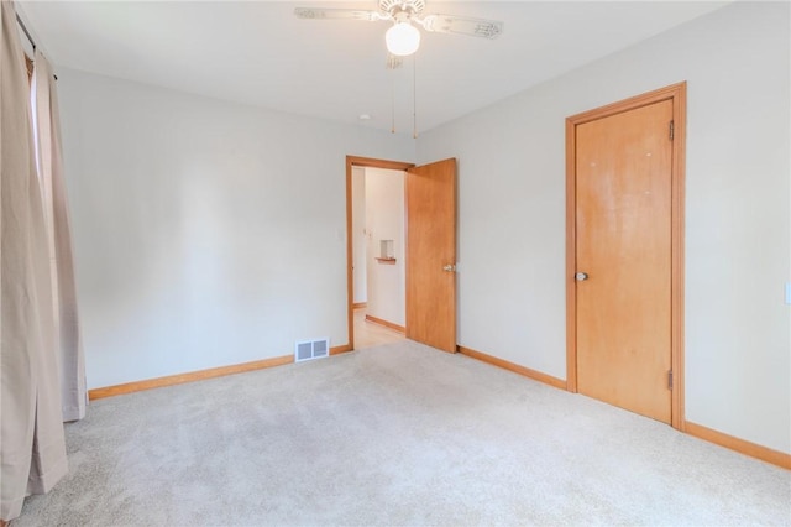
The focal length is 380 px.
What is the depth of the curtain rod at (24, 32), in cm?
217.8
